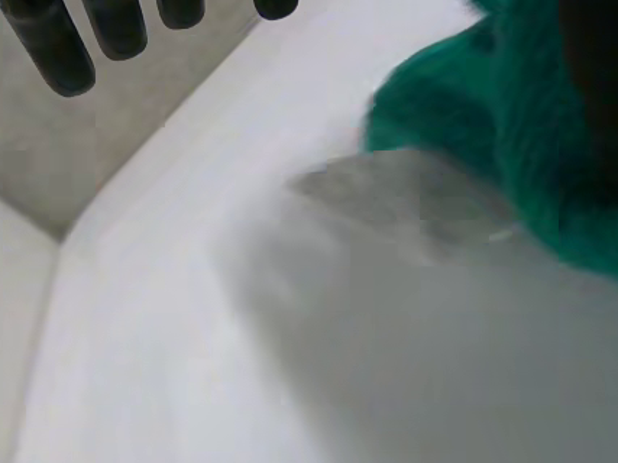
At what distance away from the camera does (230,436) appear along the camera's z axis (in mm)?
187

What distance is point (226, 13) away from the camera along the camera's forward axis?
54.8cm

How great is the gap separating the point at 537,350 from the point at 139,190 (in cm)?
39.1

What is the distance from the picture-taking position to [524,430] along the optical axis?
122 millimetres

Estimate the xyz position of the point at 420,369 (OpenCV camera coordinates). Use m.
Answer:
(0.029, 0.036, 0.151)

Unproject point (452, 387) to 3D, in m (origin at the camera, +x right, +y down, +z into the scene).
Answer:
(0.034, 0.037, 0.140)

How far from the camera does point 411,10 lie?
0.305 metres

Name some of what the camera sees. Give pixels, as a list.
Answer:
- towel (484, 110)

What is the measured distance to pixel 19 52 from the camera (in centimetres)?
50.6

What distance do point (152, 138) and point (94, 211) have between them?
0.302ft

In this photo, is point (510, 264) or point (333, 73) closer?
point (510, 264)

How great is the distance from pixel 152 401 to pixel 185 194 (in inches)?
6.65

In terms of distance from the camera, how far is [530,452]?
0.119m

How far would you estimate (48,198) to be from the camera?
0.565m

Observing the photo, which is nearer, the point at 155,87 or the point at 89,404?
the point at 89,404

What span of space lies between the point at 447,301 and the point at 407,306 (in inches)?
0.55

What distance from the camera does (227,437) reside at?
0.616 feet

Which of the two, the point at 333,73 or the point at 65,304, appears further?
the point at 65,304
